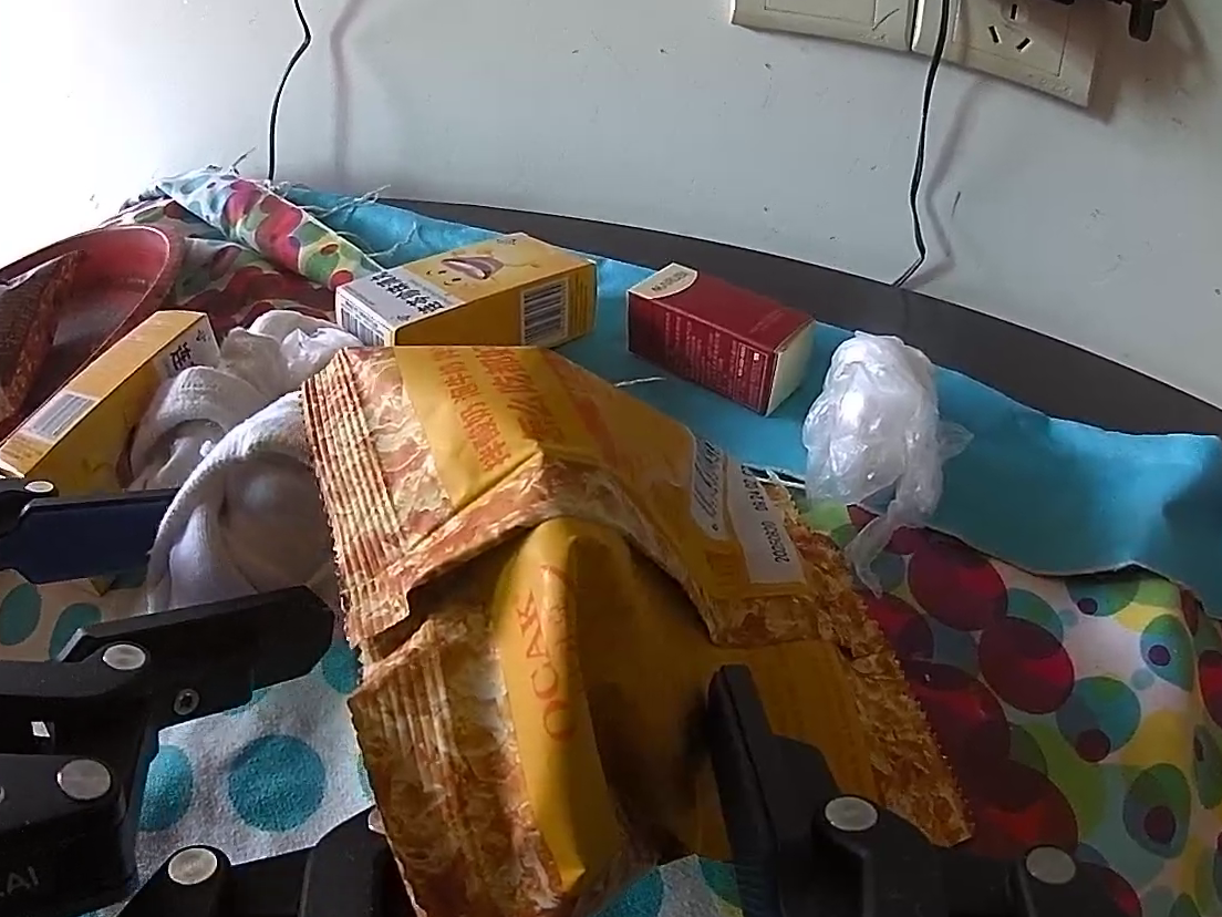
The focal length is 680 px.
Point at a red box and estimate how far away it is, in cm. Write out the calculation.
Location: (716, 333)
Edges: (628, 299), (804, 372)
Apparent span = sqrt((804 - 628)^2 + (372 - 299)^2) = 191 px
True span: about 6.6 cm
Depth = focal length * true span / apparent span = 680 * 6.6 / 191 = 23.5 cm
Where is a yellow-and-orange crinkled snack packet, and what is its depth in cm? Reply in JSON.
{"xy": [556, 564], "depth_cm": 8.2}
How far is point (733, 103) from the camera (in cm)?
28.7
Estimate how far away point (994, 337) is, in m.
0.278
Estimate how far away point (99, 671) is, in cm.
7.3
